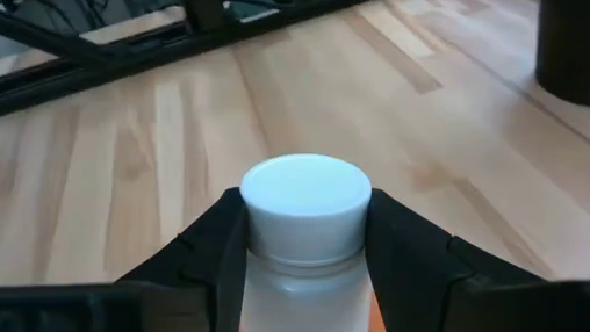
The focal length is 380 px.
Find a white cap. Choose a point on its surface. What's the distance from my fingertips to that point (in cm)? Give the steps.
Where the fingertips would meet: pixel (311, 211), depth ~ 10.9 cm
White cap: pixel (306, 192), depth ~ 9.7 cm
Ahead = object depth - fingertip depth = 9.7 - 10.9 = -1.2 cm
Right of the fingertips ~ -0.2 cm
Down from the fingertips ~ -0.7 cm
Total distance = sqrt(ahead**2 + right**2 + down**2) = sqrt((-1.2)**2 + (-0.2)**2 + (-0.7)**2) = 1.4 cm
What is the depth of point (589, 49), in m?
0.26
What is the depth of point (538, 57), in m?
0.31
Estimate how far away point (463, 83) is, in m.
0.34
